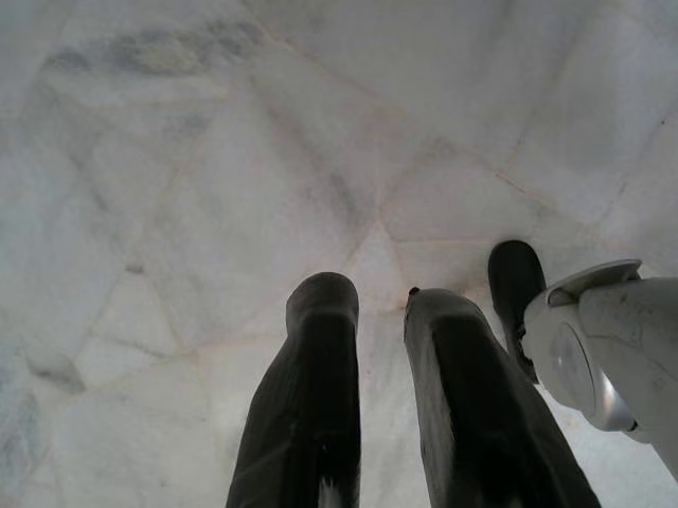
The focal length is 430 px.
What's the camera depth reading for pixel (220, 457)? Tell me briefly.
It's about 71.7 centimetres away.
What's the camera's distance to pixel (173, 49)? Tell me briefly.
Roughly 70.4 centimetres.
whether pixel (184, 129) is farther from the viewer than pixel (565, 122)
yep
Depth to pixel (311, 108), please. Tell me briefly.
Depth: 66.3 centimetres.
